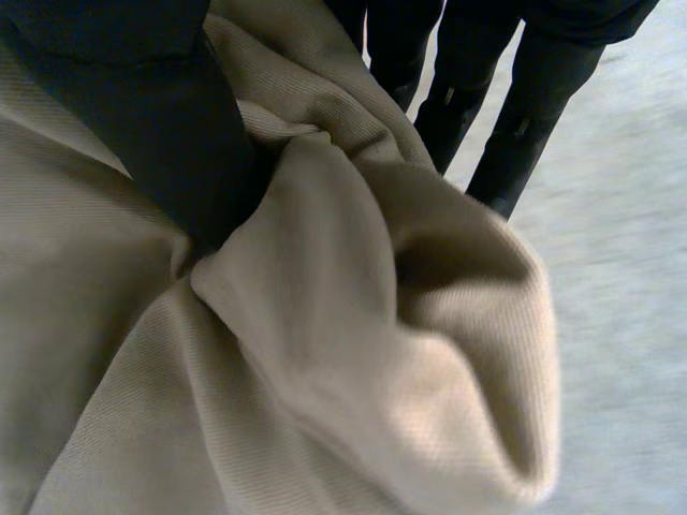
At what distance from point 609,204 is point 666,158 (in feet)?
0.277

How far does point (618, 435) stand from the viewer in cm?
47.9

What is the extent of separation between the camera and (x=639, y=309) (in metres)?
0.489

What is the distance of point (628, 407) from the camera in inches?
18.90

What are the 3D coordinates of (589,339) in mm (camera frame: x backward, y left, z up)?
(-496, -296, -101)

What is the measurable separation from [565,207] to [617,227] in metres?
0.063

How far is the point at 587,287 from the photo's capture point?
1.651 feet

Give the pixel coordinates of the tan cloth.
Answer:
(354, 355)

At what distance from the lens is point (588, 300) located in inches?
19.73

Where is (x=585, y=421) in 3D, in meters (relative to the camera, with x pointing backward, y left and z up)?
(-0.487, -0.286, -0.195)

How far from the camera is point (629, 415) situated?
47.9cm

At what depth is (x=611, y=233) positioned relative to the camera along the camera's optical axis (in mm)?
504

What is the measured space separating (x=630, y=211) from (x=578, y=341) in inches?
6.63

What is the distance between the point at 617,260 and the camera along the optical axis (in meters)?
0.499

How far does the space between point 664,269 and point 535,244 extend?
0.476 ft
